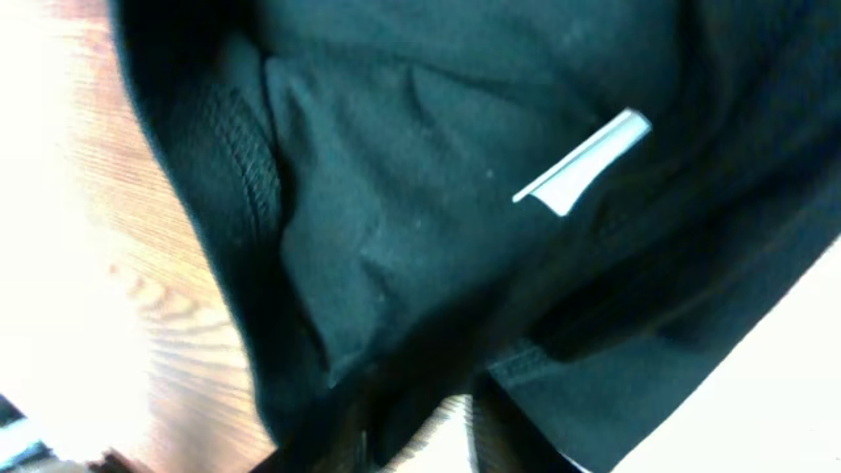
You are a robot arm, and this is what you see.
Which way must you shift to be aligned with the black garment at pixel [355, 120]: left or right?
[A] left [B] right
[A]
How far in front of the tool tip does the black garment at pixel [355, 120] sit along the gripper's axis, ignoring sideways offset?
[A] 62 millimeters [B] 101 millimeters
[B]
